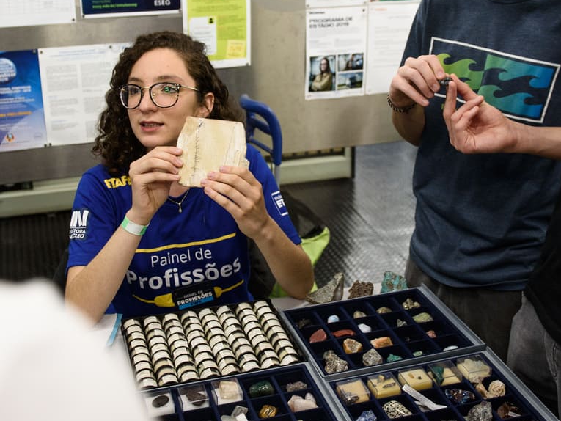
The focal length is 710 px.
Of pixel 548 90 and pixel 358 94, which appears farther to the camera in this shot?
pixel 358 94

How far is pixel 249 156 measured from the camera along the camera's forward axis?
2.17m

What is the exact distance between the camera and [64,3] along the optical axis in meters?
2.99

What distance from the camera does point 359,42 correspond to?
3451mm

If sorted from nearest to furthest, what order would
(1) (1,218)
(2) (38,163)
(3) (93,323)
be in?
(3) (93,323) < (2) (38,163) < (1) (1,218)

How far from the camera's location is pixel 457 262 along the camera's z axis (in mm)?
2073

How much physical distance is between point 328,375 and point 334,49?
2.14 meters

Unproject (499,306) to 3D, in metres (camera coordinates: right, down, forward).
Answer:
(0.62, 0.27, 2.06)

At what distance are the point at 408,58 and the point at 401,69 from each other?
0.12m

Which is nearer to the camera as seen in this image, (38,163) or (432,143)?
(432,143)

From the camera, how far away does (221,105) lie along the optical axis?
220cm

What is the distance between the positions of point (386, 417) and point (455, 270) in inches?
25.9

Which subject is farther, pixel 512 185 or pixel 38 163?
pixel 38 163

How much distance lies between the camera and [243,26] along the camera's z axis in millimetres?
3261

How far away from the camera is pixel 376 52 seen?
3483mm

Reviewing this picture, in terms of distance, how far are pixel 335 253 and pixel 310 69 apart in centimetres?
112

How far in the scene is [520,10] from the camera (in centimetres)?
197

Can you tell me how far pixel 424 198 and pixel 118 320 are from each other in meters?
0.97

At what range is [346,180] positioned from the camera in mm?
4889

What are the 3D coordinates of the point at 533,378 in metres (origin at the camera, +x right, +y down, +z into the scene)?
(0.62, 0.41, 1.79)

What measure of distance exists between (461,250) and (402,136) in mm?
413

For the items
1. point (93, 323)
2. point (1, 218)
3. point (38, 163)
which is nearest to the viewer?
point (93, 323)

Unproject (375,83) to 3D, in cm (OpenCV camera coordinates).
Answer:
(48, -64, 355)
